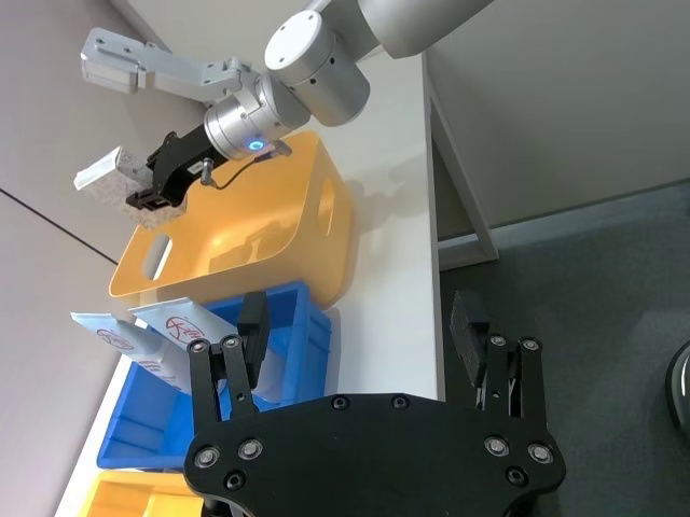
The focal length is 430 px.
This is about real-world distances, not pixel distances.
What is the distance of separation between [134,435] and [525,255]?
0.982m

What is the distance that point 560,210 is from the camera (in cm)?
100.7

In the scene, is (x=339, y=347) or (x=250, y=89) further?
(x=339, y=347)

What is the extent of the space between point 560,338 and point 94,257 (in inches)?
37.51

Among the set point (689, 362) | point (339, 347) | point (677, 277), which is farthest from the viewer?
point (677, 277)

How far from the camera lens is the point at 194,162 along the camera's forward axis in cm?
41.1

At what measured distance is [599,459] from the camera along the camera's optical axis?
0.776m

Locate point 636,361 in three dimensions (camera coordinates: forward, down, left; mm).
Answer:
(846, 205, -590)

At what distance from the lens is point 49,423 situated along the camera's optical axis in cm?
57.8

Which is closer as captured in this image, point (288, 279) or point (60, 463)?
point (288, 279)

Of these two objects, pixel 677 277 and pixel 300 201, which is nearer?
pixel 300 201

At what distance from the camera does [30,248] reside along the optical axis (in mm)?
624

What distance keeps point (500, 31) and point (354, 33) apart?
1.540 feet

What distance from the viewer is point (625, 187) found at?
932 mm

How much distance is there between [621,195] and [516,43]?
1.545 ft

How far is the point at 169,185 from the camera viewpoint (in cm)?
42.8

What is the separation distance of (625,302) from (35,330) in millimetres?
1111

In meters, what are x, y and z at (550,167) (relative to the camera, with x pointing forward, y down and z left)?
(0.909, -0.199, -0.444)

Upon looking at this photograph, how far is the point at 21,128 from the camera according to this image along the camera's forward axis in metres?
0.620

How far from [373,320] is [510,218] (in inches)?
28.39

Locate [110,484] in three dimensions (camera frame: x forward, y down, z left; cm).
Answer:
(42.8, 22.9, 23.8)

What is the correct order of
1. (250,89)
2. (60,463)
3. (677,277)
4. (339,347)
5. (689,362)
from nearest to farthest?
(250,89) < (339,347) < (60,463) < (689,362) < (677,277)

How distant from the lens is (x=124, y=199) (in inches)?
17.83
